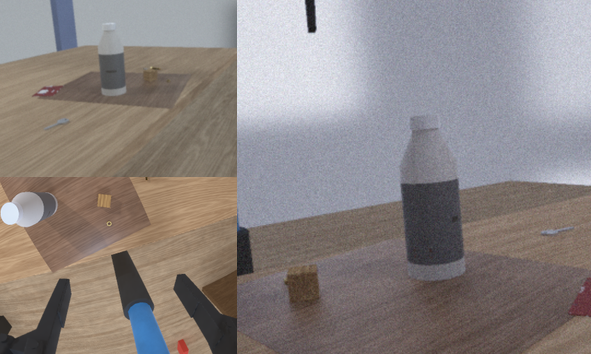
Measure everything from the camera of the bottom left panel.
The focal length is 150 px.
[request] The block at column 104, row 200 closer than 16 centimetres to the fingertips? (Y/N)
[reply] N
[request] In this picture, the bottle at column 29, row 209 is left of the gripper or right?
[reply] left
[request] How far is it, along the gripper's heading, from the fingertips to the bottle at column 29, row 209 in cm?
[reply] 12 centimetres
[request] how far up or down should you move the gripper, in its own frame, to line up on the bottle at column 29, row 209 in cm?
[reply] 4 centimetres up
